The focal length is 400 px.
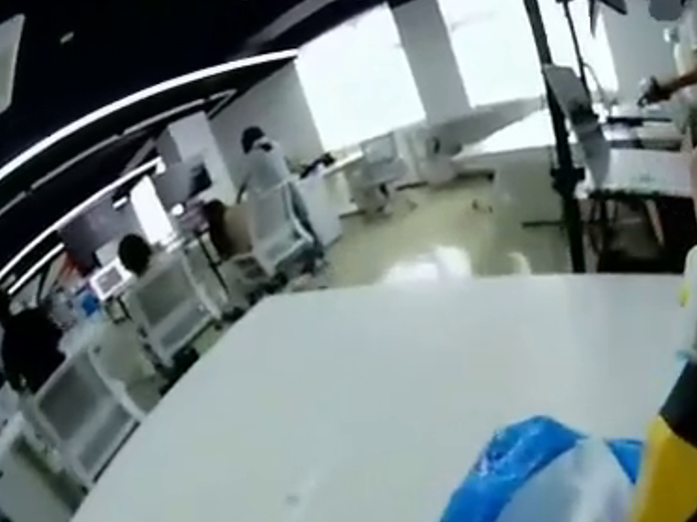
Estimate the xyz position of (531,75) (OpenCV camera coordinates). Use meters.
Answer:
(1.895, -2.284, 3.911)

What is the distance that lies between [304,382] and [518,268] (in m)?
1.848

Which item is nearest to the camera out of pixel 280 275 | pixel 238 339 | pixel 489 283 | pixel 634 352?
pixel 634 352

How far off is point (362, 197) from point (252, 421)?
422.4cm

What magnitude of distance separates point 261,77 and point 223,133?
1221mm

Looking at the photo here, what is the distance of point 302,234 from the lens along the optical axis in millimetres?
3217

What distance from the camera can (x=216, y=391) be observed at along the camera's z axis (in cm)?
74.6

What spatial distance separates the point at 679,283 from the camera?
438 millimetres

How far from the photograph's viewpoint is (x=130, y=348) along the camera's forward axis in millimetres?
2961

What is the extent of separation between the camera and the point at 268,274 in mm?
2838

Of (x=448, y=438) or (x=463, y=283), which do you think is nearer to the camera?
(x=448, y=438)

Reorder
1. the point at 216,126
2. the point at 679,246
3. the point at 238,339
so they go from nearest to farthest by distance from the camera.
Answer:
the point at 238,339 → the point at 679,246 → the point at 216,126

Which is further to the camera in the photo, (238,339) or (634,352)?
(238,339)

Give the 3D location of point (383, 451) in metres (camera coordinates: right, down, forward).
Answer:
(0.033, 0.218, 0.416)

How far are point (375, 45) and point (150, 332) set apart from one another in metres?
4.336

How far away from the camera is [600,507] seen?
8.4cm

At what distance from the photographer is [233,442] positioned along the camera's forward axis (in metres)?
0.566

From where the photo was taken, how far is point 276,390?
64.6cm

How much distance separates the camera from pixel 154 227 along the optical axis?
576.4cm

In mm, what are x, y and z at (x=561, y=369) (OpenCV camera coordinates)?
(250, 125, 405)

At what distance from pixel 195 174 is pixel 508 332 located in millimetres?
3564

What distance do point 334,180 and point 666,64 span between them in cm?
392.3

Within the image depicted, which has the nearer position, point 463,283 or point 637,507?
point 637,507
